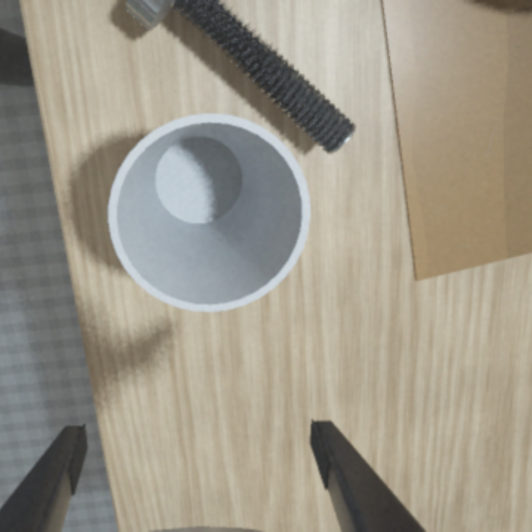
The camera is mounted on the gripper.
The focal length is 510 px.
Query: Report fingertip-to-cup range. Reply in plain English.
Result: Distance is 15.0 cm.
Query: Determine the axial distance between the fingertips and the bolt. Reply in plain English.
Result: Roughly 11.8 cm.
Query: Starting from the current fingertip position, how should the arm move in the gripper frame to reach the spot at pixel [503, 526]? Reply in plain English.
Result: It's 22.4 cm right, 19.9 cm down and 15.1 cm forward.
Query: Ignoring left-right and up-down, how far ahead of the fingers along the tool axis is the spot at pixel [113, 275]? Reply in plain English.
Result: 14.6 cm ahead.
